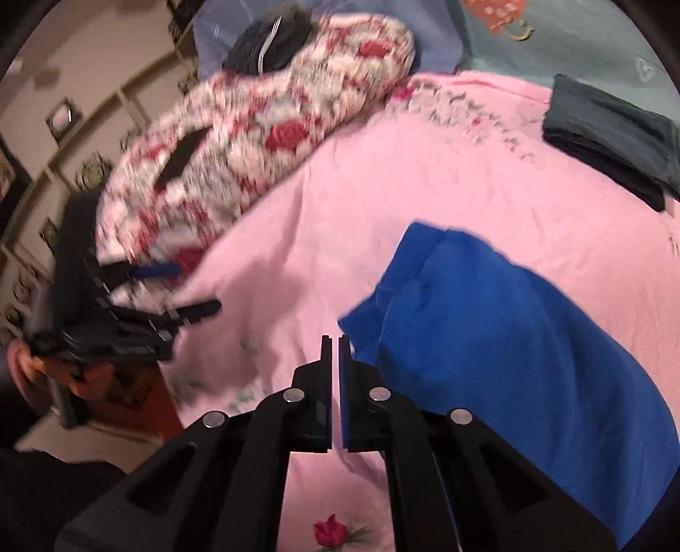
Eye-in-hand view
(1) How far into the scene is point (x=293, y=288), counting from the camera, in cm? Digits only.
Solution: 26.7
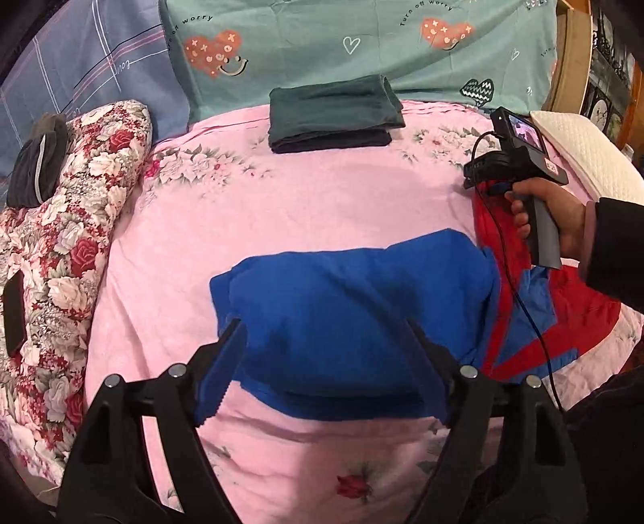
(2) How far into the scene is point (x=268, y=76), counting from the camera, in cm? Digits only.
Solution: 49.5
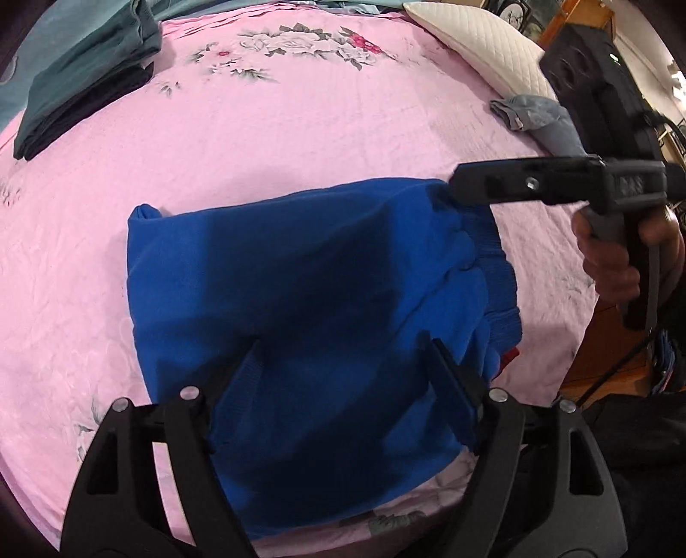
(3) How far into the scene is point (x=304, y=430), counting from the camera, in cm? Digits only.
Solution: 9.6
